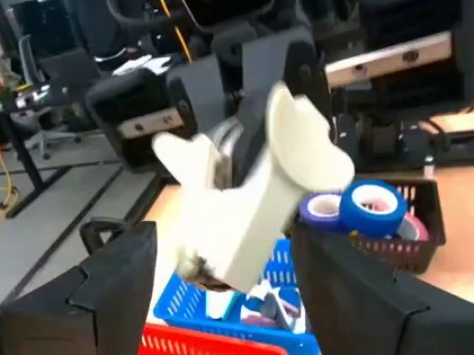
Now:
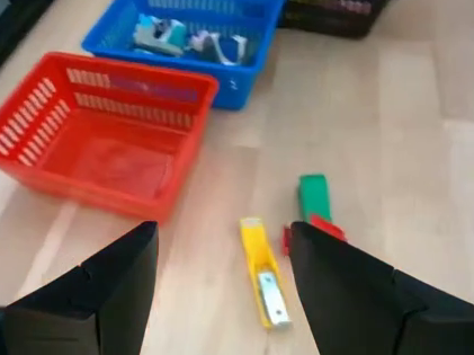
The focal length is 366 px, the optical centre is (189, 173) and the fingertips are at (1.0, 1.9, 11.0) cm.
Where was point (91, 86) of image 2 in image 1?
[163, 351]
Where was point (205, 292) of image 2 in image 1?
out of view
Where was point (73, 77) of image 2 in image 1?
[146, 342]
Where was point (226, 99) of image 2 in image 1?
out of view
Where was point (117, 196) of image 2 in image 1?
out of view
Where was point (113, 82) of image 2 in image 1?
[185, 350]
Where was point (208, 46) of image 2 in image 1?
[271, 302]
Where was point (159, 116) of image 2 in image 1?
out of view
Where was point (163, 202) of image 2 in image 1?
out of view
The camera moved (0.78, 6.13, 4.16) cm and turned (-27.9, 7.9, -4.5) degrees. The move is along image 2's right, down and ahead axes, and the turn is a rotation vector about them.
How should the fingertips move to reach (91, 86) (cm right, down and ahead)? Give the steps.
Match in image 1: (163, 351)
Lens distortion: small
Corrected for the turn = (163, 351) rotated by (27.9, -7.9, 4.5) degrees = (110, 158)
Parallax in y = 158 - 86 = 72 px
Pixels from centre = 158 - 173 = -15 px
Depth = (focal length × move down - pixels from centre × move ahead) / parallax = (366 × 6.13 - (-15) × 4.16) / 72 = (2243.58 - (-62.4)) / 72 = 2305.98 / 72 = 32.0 cm
Right of the camera = (x - centre x) × depth / focal length = (91 - 189) × 32.0 / 366 = -8.6 cm
Down from the camera = (y - centre y) × depth / focal length = (86 - 173) × 32.0 / 366 = -7.6 cm
From the fingertips = (right, down, depth) - fingertips = (-8.6, -7.6, 32.0) - (1.0, 1.9, 11.0) = (-9.6, -9.5, 21.0) cm
Is that point where the fingertips would close? no
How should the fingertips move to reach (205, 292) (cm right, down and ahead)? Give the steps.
Match in image 1: out of view, so can't triangulate
Estimated depth ≈ 23.7 cm
Right of the camera = (x - centre x) × depth / focal length = (205 - 189) × 23.7 / 366 = 1.0 cm
Down from the camera = (y - centre y) × depth / focal length = (292 - 173) × 23.7 / 366 = 7.7 cm
From the fingertips = (right, down, depth) - fingertips = (1.0, 7.7, 23.7) - (1.0, 1.9, 11.0) = (0.0, 5.8, 12.7) cm
Is that point where the fingertips would close? no
